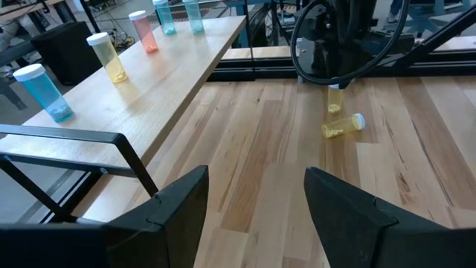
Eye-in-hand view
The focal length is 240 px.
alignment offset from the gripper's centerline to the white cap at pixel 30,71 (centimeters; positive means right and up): -22.0, 3.4
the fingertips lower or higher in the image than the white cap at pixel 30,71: lower
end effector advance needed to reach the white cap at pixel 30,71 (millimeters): 149
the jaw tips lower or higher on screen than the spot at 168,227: higher
